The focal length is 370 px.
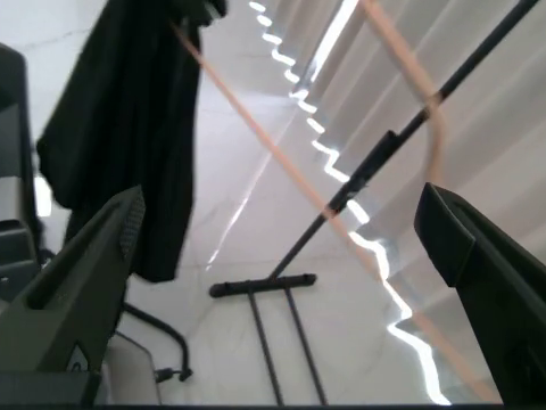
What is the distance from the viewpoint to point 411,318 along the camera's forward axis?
1382mm

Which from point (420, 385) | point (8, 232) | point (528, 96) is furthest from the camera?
point (420, 385)

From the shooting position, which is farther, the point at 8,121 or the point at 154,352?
the point at 154,352

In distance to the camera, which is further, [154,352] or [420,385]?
[420,385]

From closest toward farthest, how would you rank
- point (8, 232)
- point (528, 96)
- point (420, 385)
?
point (8, 232)
point (528, 96)
point (420, 385)

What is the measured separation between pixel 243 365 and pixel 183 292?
299 mm

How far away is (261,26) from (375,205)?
58.27 inches

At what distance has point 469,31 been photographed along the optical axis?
1173 millimetres

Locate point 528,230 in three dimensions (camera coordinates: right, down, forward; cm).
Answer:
(72.2, 7.2, 106.3)

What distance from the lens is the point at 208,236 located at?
1345 mm

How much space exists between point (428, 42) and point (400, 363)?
115.0 cm

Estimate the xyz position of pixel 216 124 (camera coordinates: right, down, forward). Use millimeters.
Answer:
(-260, -373, 1687)

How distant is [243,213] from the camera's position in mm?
1464

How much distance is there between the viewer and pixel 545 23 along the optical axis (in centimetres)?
99.0

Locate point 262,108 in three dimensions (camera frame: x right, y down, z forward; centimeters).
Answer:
(-5.5, -49.3, 187.4)

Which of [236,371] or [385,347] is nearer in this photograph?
[236,371]

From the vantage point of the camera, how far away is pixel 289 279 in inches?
53.07

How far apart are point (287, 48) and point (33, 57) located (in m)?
1.301

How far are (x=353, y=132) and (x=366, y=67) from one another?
0.277 m

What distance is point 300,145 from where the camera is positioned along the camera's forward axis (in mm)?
1819

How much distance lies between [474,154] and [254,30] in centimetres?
163.0

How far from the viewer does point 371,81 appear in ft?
5.096

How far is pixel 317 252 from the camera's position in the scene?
58.99 inches
